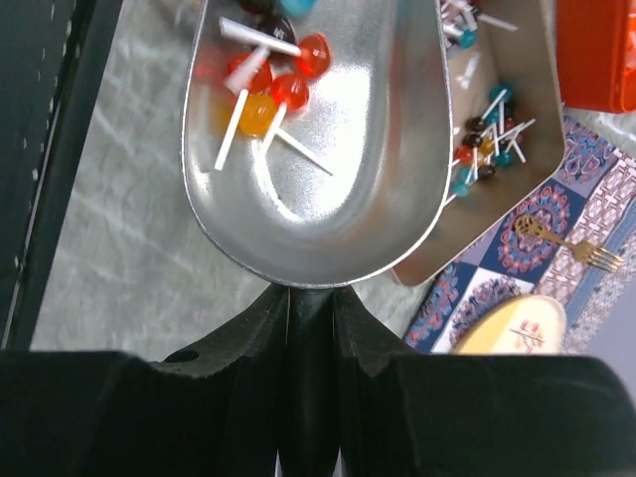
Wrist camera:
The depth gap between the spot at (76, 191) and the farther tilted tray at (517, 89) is 81 mm.
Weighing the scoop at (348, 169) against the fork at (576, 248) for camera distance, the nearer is the scoop.
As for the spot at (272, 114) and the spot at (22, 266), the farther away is the spot at (22, 266).
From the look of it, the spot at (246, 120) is 110 mm from the camera.
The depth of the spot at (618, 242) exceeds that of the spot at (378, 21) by 422 mm.
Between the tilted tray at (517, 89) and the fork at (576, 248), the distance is 270 mm.
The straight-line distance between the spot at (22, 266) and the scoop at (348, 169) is 233 mm.
